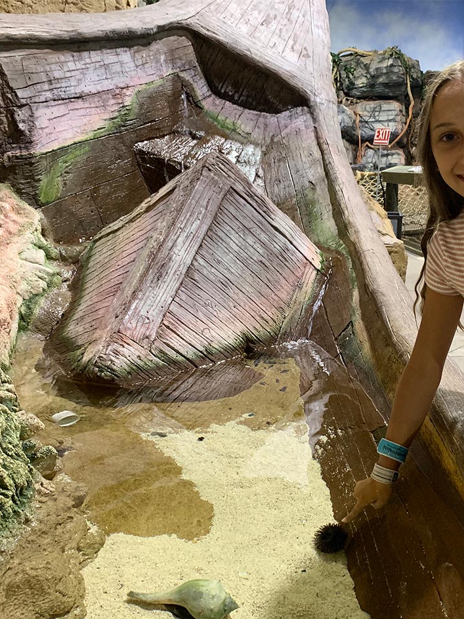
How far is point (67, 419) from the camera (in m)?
2.184
